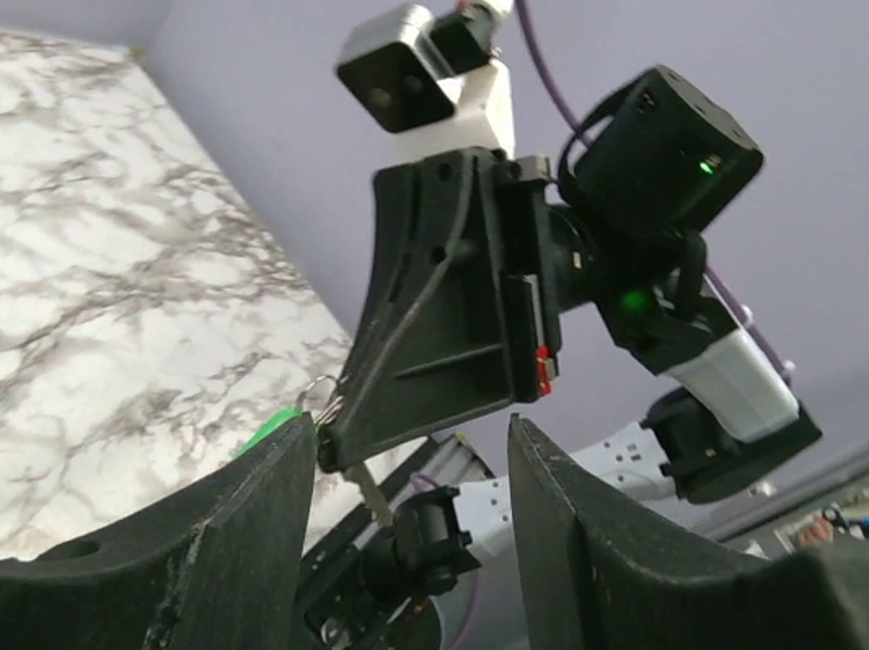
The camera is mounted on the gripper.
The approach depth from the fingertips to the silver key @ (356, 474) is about 3 centimetres.
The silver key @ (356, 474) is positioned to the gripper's left.
